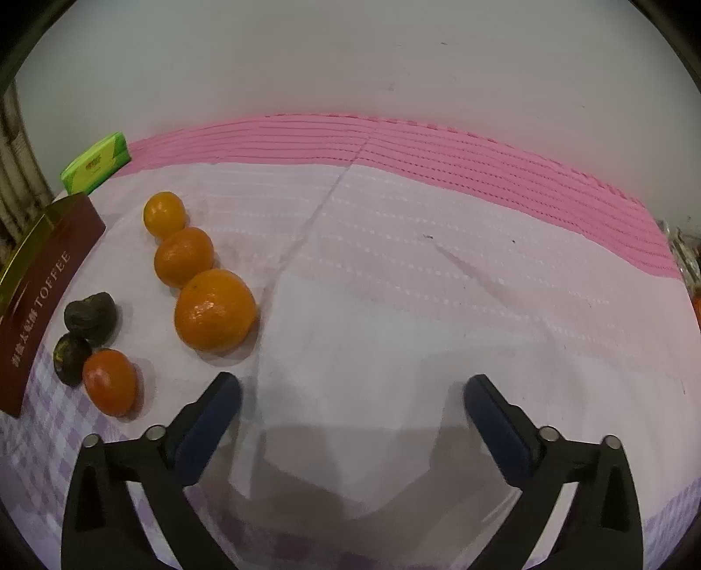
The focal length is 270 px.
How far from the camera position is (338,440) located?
0.339 ft

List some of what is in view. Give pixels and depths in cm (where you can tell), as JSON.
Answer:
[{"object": "red-orange fruit", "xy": [110, 381]}, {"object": "dark fruits", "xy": [90, 315]}, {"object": "oranges", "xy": [215, 309], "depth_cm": 10.7}]

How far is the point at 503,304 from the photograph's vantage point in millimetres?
147

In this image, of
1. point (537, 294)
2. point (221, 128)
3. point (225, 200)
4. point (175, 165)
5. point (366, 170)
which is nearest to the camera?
point (537, 294)

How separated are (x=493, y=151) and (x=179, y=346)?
0.38 meters

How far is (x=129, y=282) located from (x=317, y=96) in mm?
319

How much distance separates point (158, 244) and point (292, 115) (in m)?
0.27

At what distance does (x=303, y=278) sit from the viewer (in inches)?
5.84

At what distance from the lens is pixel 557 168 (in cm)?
26.3

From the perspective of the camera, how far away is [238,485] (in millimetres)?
88

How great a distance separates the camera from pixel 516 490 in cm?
8.6

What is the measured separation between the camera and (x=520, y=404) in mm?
112

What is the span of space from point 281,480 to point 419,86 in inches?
15.39

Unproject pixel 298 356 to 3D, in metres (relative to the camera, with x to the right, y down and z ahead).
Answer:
(-0.025, 0.027, 0.122)

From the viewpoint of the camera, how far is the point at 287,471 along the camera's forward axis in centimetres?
9.4

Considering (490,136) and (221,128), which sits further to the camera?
(221,128)

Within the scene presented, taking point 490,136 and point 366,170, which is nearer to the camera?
point 366,170

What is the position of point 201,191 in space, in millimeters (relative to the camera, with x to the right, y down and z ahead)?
(-141, -100, 212)
